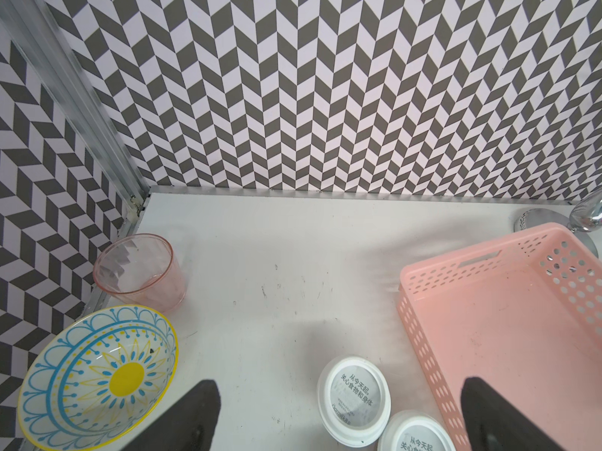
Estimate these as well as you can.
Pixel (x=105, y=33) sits 33.8 centimeters from the camera.
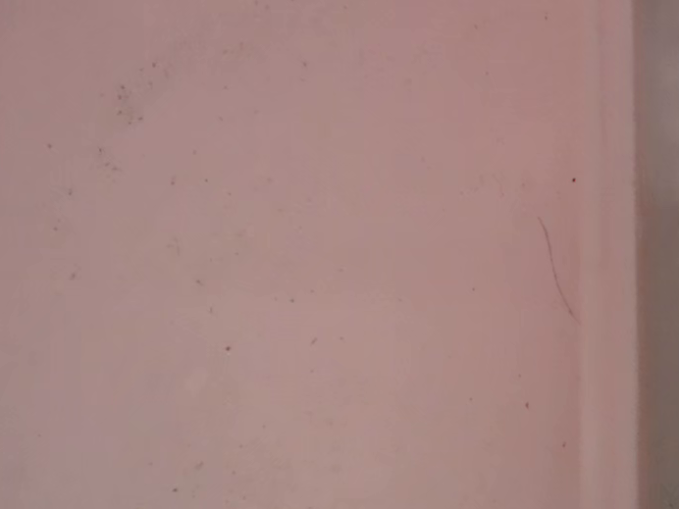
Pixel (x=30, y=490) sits 20.3 centimeters from the camera.
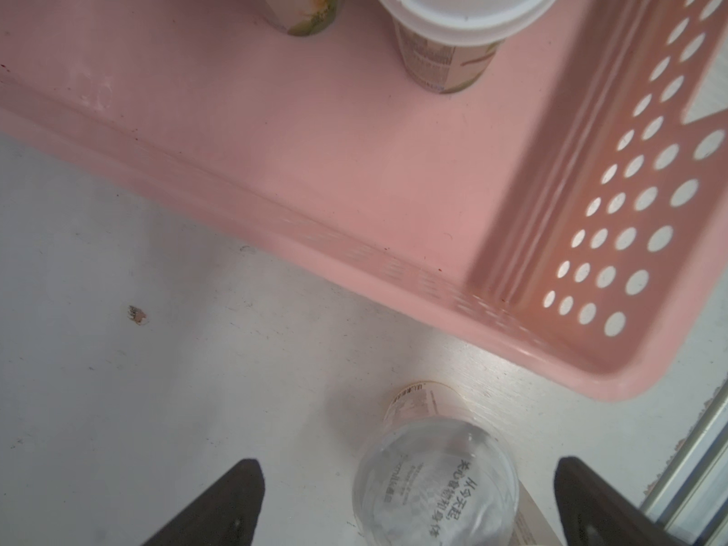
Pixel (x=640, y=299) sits 9.4 centimeters from the camera.
